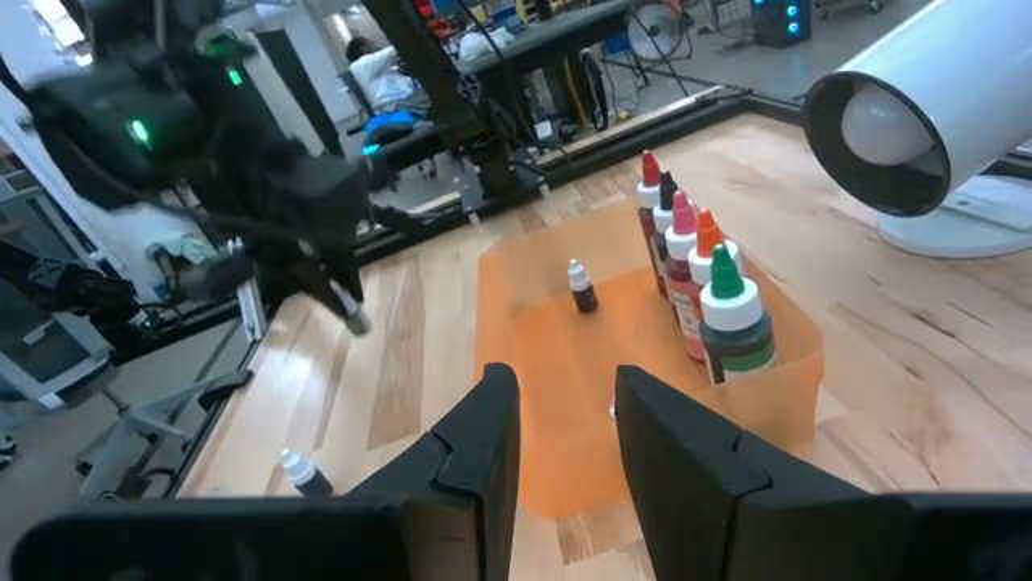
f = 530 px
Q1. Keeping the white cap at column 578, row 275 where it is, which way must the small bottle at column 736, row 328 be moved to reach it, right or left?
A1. left

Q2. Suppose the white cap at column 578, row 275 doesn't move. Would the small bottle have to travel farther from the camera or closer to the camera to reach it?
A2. farther

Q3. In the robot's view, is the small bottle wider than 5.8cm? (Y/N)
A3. N

